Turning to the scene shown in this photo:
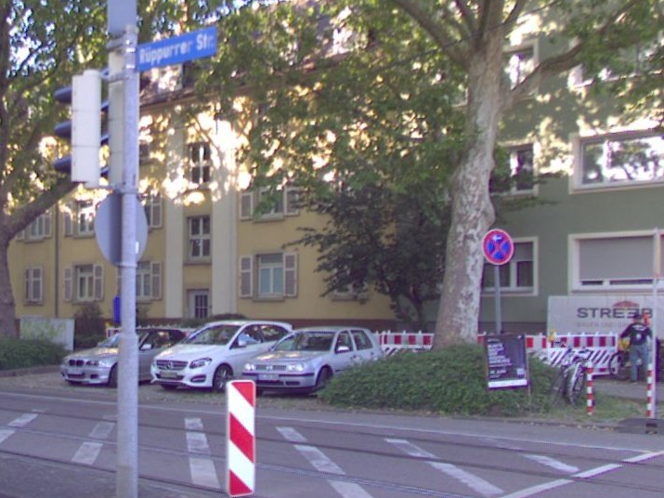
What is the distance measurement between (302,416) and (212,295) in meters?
19.8

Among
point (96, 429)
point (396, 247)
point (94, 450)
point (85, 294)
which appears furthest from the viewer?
point (85, 294)

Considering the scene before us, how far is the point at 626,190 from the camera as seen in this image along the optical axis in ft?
93.7

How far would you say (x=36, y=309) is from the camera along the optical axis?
42165mm

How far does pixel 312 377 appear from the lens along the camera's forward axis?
18843 mm

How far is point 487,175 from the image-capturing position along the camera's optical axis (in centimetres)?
1976

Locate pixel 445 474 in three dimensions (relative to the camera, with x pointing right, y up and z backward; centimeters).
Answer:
(109, -222, -978)

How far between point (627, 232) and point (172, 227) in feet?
56.1

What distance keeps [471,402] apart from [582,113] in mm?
15026

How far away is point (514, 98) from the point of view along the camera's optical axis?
20.4 metres

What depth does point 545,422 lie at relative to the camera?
16.2 metres

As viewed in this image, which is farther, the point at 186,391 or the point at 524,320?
the point at 524,320

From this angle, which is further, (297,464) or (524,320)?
(524,320)

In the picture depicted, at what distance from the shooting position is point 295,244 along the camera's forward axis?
1371 inches

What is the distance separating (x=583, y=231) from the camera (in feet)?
95.6

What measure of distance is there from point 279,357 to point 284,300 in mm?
15386

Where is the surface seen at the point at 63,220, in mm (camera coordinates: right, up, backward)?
(-12266, 1340, -41535)

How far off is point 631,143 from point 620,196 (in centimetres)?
359

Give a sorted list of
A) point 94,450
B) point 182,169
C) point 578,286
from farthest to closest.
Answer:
point 182,169
point 578,286
point 94,450

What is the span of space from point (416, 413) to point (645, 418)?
3.65m

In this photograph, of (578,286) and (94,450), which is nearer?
(94,450)

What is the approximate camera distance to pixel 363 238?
89.2 ft

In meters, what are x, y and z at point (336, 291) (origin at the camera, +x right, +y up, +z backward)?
(0.07, -1.45, -33.70)
